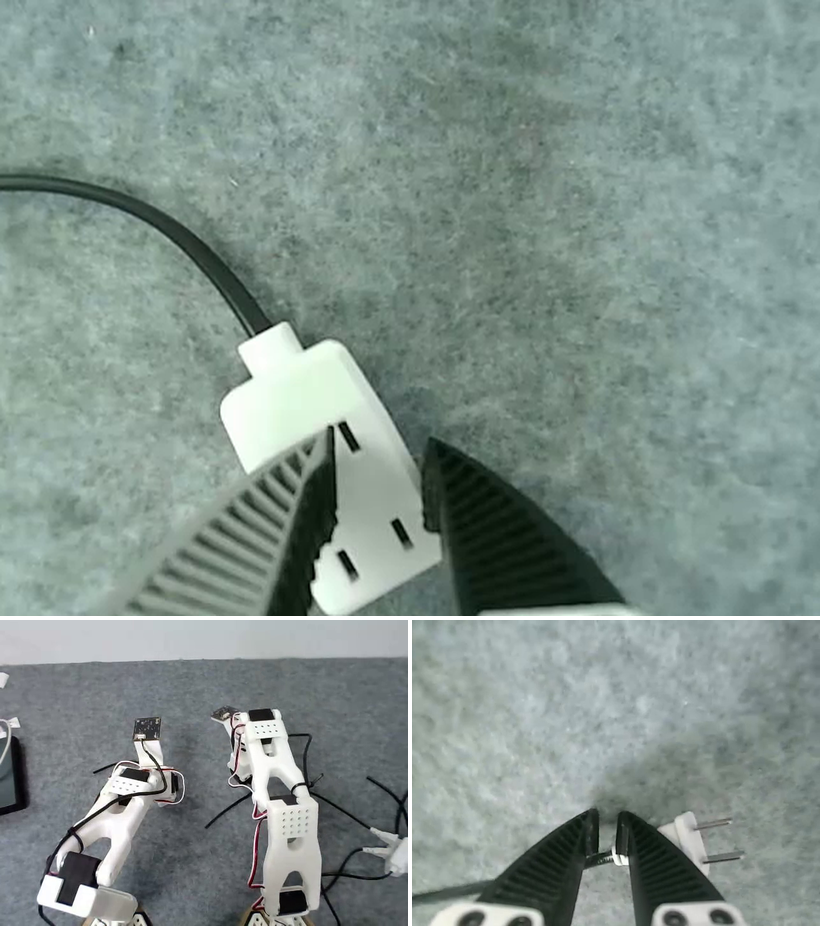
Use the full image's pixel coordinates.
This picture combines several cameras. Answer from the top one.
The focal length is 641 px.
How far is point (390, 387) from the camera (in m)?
0.143
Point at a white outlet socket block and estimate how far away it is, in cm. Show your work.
Pixel: (306, 400)
Edge pixels: (259, 335), (395, 587)
Apparent size = sqrt((395 - 259)^2 + (587 - 335)^2) = 286 px
True size ≈ 5.7 cm
Distance = focal length * true size / apparent size = 641 * 5.7 / 286 = 12.8 cm
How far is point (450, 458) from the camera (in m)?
0.119
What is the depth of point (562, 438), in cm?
14.9
